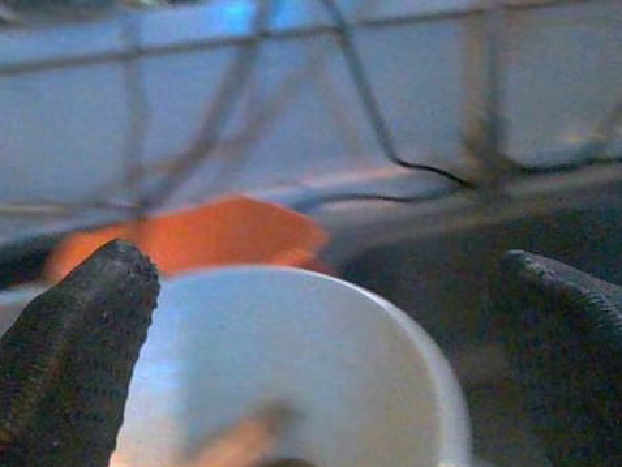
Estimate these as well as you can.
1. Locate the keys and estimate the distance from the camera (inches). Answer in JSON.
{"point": null, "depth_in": null}
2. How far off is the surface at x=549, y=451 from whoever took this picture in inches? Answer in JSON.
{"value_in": 3.2}
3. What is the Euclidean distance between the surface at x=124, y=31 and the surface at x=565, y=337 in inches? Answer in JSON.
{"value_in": 19.3}
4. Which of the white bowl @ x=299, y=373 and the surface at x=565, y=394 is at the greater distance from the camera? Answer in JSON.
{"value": "white bowl @ x=299, y=373"}
